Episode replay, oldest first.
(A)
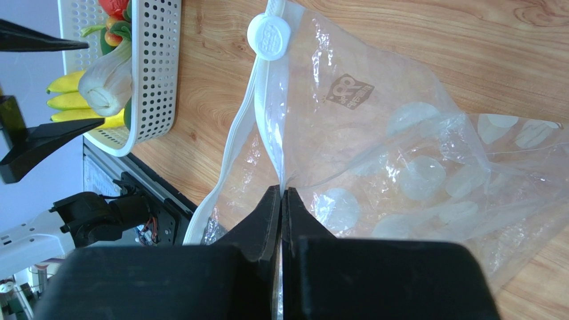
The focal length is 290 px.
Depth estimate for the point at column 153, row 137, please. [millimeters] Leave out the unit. 454
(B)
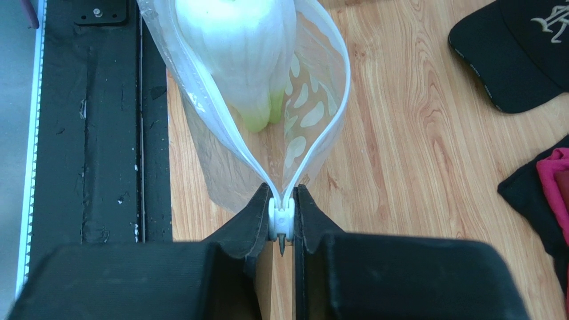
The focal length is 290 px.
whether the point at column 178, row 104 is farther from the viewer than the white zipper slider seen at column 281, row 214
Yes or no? Yes
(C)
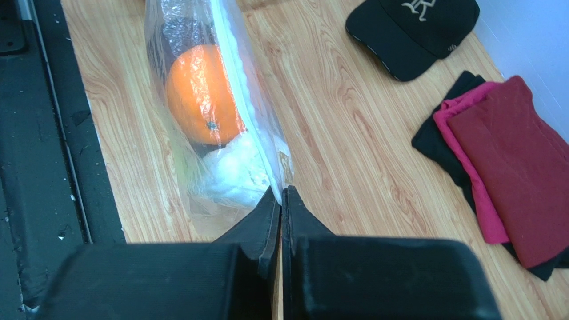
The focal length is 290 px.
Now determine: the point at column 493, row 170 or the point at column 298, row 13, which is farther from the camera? point at column 298, row 13
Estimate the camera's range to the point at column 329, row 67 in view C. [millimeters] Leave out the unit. 471
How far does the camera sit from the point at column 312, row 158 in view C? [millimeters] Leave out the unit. 413
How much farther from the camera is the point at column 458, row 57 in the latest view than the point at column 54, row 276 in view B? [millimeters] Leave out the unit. 513
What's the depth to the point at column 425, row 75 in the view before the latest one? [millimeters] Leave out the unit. 416
